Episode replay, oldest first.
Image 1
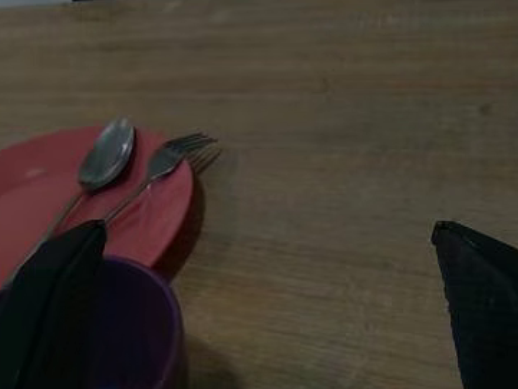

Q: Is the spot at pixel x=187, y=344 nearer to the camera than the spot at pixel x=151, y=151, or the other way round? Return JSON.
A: {"value": "spot at pixel x=187, y=344"}
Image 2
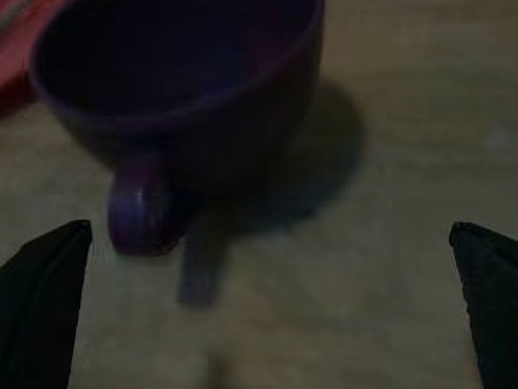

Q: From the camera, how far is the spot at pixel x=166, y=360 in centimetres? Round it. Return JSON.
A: {"value_cm": 17}
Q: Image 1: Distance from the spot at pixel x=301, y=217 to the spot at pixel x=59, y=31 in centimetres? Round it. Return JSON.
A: {"value_cm": 54}
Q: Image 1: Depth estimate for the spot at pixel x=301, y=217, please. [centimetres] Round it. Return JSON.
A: {"value_cm": 35}
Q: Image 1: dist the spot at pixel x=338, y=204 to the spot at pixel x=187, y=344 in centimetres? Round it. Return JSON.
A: {"value_cm": 12}
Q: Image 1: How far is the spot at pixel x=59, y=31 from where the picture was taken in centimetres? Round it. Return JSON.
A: {"value_cm": 74}
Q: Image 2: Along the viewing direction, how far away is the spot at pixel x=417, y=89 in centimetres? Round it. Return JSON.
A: {"value_cm": 23}
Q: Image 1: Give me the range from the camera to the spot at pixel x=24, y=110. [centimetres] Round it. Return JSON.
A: {"value_cm": 55}
